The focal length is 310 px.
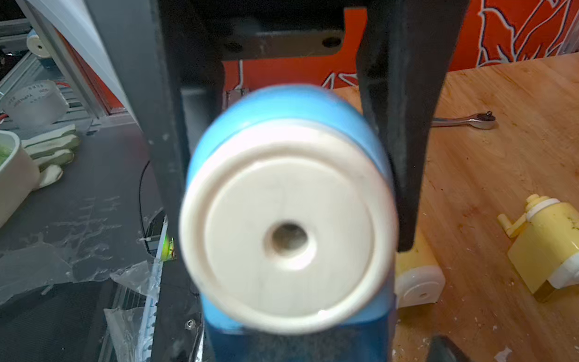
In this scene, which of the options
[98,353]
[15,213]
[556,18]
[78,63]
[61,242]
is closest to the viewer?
[98,353]

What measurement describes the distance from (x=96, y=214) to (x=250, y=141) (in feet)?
1.616

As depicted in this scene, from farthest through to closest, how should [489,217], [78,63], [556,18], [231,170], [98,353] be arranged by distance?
1. [556,18]
2. [78,63]
3. [489,217]
4. [98,353]
5. [231,170]

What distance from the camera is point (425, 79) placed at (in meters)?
0.078

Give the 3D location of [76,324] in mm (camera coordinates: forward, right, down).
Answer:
(366, -237, 149)

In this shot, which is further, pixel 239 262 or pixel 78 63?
pixel 78 63

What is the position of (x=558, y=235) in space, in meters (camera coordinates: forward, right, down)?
(0.288, 0.262, 0.050)

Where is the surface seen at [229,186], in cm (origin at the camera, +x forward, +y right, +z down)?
(6.4, -1.2, 0.1)

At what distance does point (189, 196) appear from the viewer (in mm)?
66

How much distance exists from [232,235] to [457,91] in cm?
64.9

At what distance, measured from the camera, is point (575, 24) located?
640 mm

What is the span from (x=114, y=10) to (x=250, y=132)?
47mm

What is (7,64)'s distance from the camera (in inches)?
35.58

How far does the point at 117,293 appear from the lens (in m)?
0.385

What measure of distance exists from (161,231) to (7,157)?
0.870 ft

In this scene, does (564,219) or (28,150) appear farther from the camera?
(28,150)

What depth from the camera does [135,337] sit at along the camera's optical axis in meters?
0.350

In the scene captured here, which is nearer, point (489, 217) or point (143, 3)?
point (143, 3)

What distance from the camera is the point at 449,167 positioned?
0.466 meters

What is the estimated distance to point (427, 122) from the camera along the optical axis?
0.080 metres

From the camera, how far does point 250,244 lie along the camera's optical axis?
0.218ft

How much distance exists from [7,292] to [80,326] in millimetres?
119

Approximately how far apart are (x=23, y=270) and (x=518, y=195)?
26.19 inches
